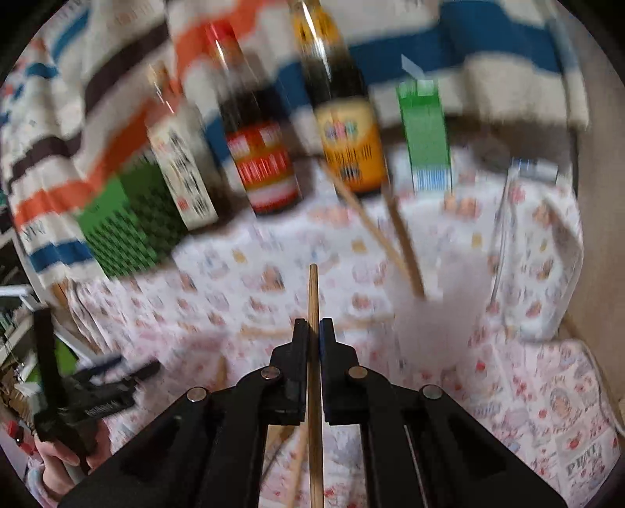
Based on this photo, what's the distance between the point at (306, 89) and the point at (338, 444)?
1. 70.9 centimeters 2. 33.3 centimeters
2

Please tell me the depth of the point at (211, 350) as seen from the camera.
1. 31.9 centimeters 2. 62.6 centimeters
1

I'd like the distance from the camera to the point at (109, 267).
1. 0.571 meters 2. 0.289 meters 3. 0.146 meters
2

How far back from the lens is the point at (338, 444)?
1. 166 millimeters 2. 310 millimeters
1

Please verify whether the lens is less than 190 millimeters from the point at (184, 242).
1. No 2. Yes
1

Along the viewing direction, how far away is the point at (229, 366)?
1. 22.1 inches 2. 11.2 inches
2

